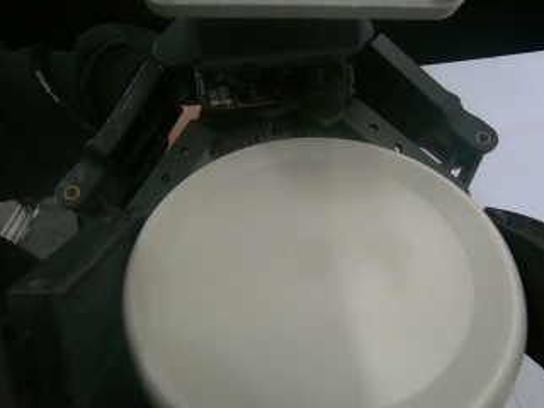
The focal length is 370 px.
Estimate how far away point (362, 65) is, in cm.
12.0
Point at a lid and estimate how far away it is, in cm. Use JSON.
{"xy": [323, 289], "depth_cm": 6.8}
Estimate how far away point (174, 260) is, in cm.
7.2
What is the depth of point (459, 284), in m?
0.068
